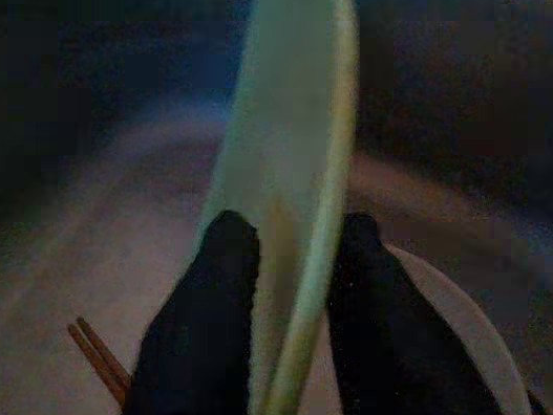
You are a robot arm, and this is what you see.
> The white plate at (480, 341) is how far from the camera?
10.8 in
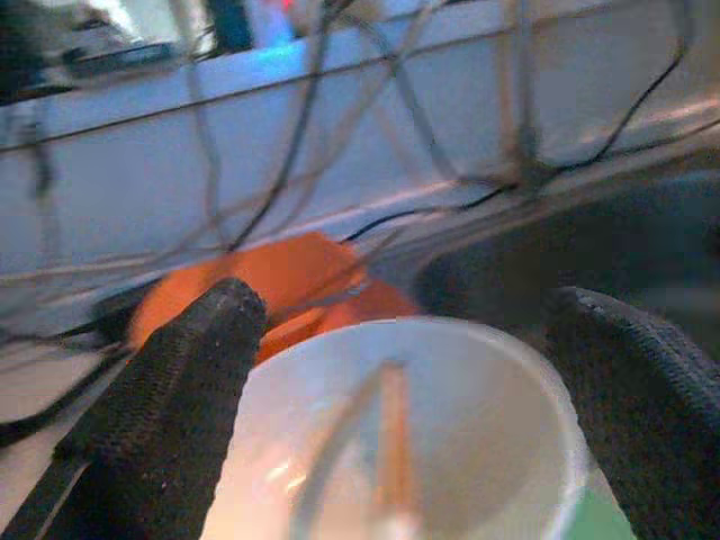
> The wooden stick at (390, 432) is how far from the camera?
7.8 in
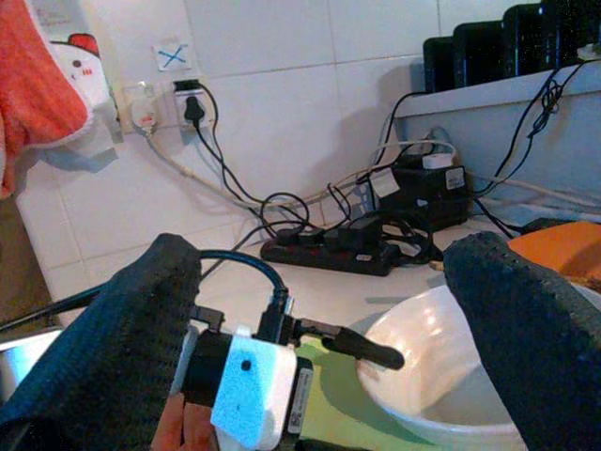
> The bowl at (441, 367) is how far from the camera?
11.9 in
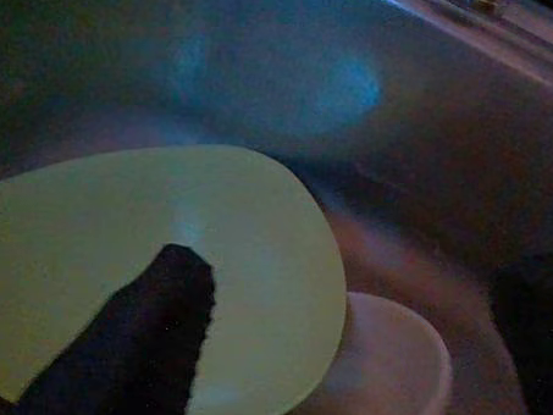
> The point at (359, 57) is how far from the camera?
11.9 in
